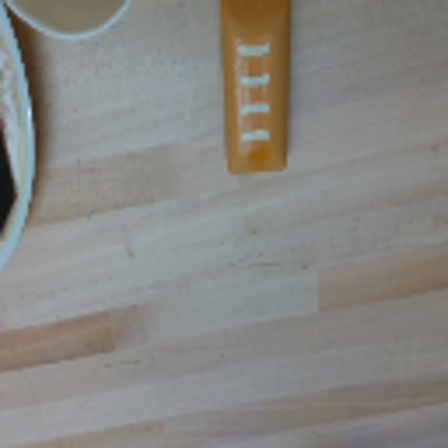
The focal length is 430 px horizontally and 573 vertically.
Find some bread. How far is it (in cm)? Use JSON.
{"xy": [250, 89], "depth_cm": 30.3}
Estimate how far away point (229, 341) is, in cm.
41.3
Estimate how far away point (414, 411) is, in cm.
44.3
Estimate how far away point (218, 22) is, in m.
0.31
